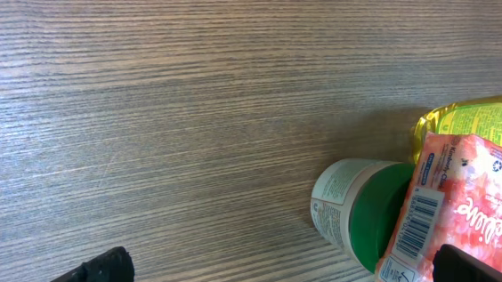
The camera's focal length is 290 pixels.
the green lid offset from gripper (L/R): Right by 47 millimetres
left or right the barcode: Right
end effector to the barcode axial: 24 millimetres
